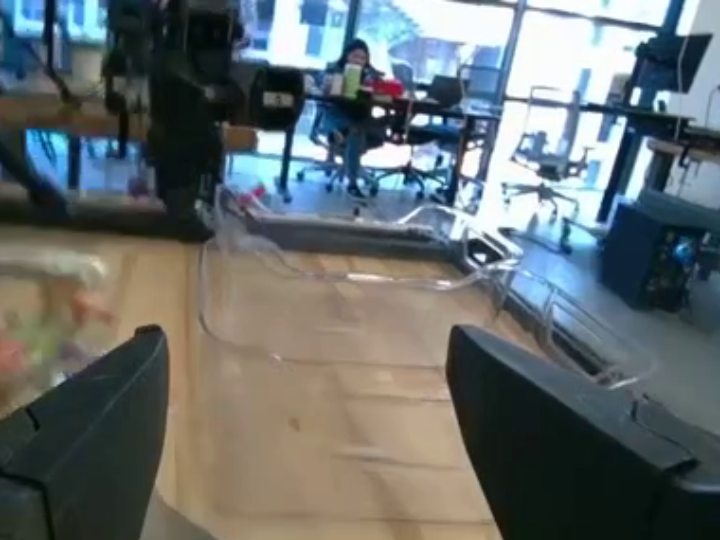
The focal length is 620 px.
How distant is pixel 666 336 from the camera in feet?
11.32

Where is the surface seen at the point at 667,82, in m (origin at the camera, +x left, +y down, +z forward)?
(-1.911, -1.186, 4.168)

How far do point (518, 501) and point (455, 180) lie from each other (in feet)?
14.91

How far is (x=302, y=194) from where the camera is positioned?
3984 mm

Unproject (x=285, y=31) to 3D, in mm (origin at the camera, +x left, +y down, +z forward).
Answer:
(534, -1688, 4292)

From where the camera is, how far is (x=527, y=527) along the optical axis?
87mm

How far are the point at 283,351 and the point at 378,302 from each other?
16.1cm

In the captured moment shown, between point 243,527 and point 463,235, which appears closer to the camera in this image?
point 243,527

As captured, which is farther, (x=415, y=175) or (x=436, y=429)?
(x=415, y=175)

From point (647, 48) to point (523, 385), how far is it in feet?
15.46

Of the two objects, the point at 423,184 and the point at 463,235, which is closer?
the point at 463,235

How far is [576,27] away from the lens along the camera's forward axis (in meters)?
4.67

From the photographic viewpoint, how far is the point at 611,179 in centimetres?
449.3

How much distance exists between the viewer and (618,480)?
0.228 feet

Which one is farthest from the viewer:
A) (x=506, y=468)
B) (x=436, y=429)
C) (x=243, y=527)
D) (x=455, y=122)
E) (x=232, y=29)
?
(x=455, y=122)

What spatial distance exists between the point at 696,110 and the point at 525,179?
3.614 feet

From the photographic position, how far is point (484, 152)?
454.1cm

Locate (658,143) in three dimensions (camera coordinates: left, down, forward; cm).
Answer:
(-153.5, -66.7, 346.0)

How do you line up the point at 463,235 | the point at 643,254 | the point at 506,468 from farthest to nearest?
1. the point at 643,254
2. the point at 463,235
3. the point at 506,468

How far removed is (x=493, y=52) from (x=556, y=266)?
64.38 inches

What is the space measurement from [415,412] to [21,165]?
1.745ft

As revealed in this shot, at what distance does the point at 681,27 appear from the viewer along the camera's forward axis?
4.68 metres

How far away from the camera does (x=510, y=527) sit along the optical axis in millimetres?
92
